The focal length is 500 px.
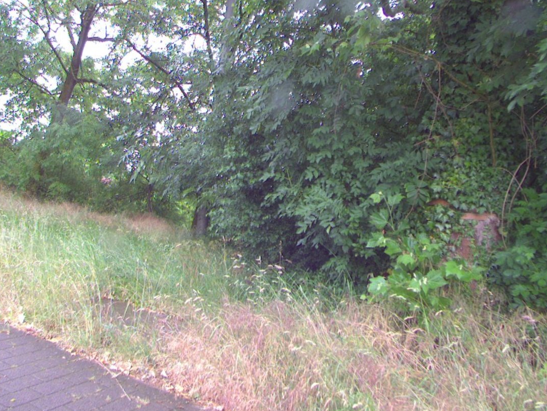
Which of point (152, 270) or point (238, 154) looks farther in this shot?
point (152, 270)

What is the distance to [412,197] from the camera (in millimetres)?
4332

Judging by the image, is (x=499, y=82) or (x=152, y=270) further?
(x=152, y=270)

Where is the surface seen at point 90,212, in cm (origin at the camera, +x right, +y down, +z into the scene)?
(-515, 20, 1363)

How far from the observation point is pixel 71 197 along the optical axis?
52.0 feet

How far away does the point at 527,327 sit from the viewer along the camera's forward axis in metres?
3.89

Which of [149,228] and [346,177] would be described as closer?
[346,177]

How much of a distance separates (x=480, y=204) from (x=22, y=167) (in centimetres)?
1335

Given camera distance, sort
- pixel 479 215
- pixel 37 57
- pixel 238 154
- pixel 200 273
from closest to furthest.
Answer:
pixel 479 215 < pixel 238 154 < pixel 200 273 < pixel 37 57

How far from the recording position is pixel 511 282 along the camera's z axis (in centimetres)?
412

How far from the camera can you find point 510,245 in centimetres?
432

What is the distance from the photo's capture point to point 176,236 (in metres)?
13.6

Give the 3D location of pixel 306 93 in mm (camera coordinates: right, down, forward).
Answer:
(277, -948, 4427)

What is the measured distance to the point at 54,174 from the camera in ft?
53.5

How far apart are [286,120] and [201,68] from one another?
45.7 inches

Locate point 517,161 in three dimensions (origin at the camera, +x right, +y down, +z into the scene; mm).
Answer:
(2021, -357, 4394)

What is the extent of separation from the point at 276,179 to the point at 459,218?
165cm

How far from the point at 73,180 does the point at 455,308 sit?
46.6 feet

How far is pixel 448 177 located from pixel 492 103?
660 mm

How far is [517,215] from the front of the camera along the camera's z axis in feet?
14.1

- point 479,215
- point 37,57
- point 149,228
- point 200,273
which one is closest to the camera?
point 479,215

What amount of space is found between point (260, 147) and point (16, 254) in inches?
132

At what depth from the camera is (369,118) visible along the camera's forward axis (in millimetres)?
4446
